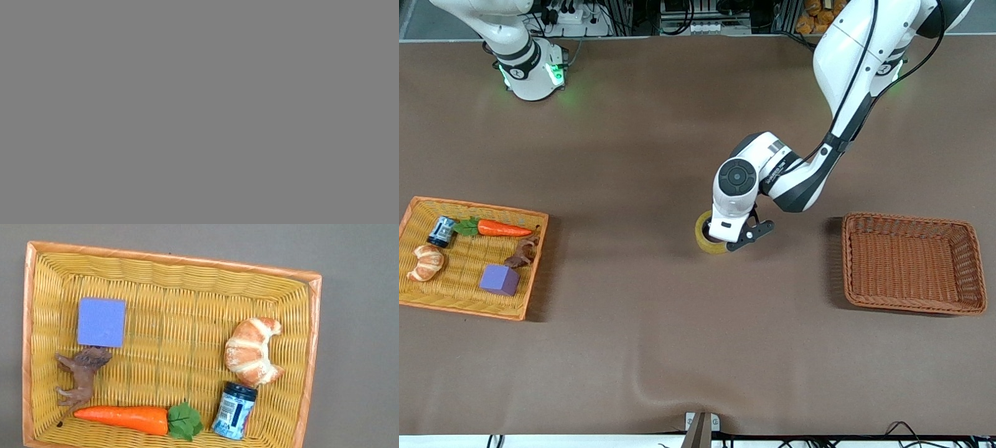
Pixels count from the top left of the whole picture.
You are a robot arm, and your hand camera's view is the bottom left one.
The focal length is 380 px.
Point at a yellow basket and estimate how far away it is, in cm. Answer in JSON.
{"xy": [35, 352], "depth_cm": 51.6}
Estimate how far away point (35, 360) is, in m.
0.52
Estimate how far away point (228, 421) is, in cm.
53.6
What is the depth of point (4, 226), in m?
0.55
